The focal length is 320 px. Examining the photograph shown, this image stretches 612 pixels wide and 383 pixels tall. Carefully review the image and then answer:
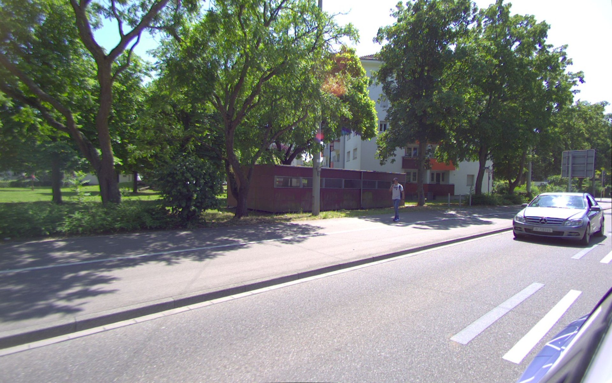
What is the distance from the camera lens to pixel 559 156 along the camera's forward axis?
44877 mm

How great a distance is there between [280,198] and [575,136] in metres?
24.7

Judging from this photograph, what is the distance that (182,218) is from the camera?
29.9 feet

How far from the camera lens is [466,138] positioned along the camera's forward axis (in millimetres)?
27951

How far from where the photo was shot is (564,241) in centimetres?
905

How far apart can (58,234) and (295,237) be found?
5531 millimetres

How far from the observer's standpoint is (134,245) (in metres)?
6.67

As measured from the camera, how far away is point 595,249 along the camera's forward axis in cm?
791

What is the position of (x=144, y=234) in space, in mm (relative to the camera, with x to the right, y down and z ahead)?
(-3913, 1117, 7868)

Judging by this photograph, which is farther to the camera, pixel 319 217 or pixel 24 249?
pixel 319 217

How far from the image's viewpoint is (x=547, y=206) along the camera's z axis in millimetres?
9762

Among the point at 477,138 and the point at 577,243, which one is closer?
the point at 577,243

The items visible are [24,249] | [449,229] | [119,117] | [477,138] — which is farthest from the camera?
[477,138]

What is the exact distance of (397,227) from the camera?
10.8 m

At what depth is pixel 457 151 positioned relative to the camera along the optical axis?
25.9 meters

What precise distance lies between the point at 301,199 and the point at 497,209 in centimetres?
1300

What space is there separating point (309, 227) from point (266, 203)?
5.76 metres

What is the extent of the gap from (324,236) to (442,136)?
519 inches

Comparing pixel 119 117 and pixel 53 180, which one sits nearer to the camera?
pixel 53 180

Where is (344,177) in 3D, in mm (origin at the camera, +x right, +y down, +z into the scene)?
(2430, -571, 17965)

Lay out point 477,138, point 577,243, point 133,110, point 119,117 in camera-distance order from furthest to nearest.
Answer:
point 477,138 → point 119,117 → point 133,110 → point 577,243

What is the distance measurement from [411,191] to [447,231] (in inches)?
973

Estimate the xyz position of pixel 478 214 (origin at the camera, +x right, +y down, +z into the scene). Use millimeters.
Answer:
(8956, 1285, 16079)
